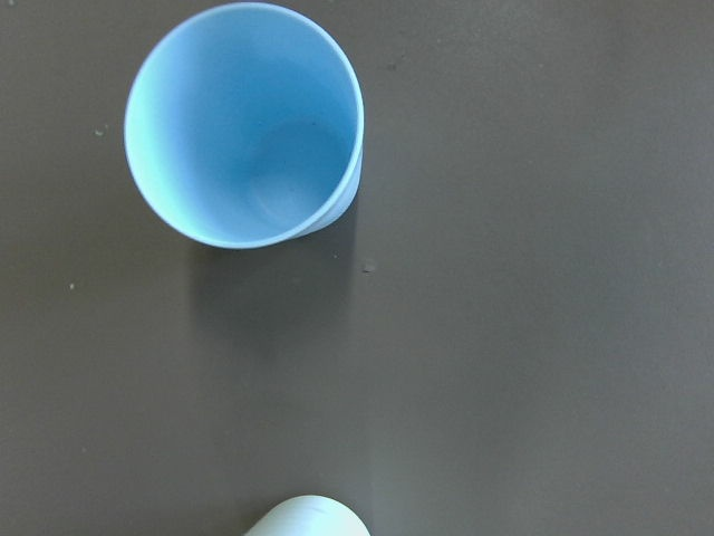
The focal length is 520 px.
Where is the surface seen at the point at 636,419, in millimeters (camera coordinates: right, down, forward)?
(122, 67, 225)

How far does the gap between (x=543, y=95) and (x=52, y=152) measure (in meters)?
0.239

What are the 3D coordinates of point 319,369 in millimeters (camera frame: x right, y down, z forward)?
(-18, 48, 242)

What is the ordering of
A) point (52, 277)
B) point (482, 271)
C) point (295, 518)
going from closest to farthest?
point (295, 518) → point (482, 271) → point (52, 277)

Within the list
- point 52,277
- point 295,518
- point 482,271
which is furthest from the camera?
point 52,277

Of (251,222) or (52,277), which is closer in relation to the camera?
(251,222)

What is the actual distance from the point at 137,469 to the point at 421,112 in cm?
21.9

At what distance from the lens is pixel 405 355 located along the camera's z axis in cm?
23.7

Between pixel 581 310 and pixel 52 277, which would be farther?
pixel 52 277

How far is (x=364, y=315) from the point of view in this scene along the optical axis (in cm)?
24.0

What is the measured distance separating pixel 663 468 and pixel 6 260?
326mm

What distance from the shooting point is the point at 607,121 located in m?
0.228

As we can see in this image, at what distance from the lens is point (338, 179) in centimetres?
23.9

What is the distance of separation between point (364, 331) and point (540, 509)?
0.365 ft

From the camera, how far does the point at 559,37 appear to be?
230 mm

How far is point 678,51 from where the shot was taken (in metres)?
0.224

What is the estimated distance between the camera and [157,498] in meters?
0.251

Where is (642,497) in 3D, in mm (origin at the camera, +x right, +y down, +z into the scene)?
(124, 101, 225)

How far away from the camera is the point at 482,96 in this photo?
234 millimetres

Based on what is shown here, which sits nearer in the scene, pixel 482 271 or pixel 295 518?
pixel 295 518

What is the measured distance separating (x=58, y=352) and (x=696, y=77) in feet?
1.062

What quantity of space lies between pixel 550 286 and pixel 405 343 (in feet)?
0.228

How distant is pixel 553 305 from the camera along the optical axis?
0.230m
